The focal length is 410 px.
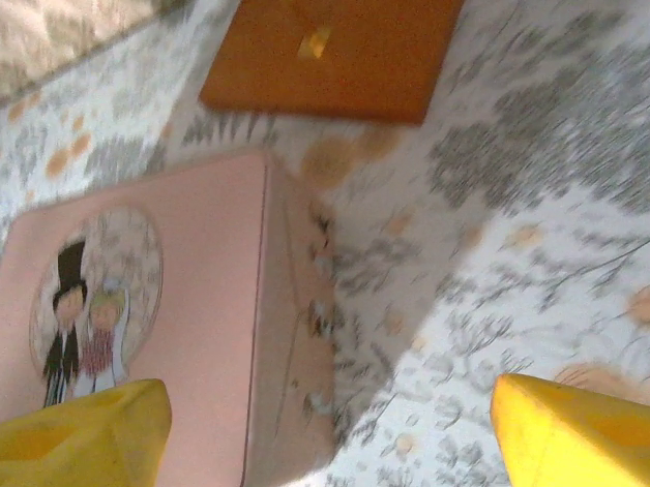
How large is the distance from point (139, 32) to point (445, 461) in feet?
1.803

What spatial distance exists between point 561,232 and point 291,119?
0.217 metres

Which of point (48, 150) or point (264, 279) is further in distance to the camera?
point (48, 150)

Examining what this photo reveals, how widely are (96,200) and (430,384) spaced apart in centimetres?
24.4

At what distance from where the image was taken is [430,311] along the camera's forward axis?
0.238 m

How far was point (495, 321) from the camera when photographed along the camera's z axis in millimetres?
222

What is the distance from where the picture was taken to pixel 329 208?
28.8 centimetres

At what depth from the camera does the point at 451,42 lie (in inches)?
11.32

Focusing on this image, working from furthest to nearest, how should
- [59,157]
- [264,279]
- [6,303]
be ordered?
[59,157]
[6,303]
[264,279]

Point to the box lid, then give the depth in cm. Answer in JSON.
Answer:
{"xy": [147, 296], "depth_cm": 22.4}

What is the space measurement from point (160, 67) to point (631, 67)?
42.7 cm

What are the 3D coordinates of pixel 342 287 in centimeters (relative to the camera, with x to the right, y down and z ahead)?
(1.1, 2.9, 26.8)

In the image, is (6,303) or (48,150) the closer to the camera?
(6,303)

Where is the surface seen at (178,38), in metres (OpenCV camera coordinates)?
(-0.163, -0.228, 0.446)

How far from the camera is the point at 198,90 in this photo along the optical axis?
0.401m

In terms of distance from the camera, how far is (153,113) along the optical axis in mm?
423

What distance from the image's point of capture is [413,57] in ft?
0.913

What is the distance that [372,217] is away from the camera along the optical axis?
27.4 centimetres
